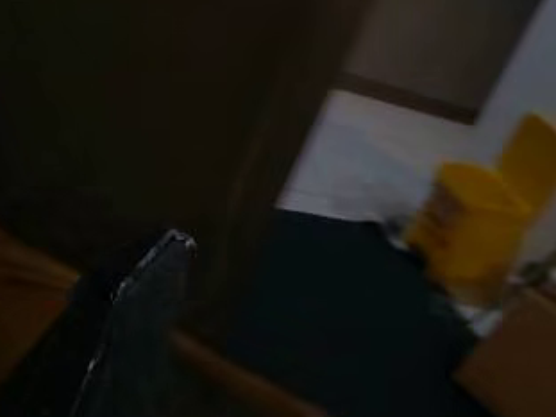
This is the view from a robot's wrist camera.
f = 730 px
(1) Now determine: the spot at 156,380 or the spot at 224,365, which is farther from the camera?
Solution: The spot at 224,365, by depth.
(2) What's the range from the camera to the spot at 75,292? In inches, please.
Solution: Roughly 3.5 inches from the viewpoint.
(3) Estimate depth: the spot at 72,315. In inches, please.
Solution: Approximately 3.4 inches.
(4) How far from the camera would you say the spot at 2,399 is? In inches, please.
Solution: Estimated at 3.1 inches.
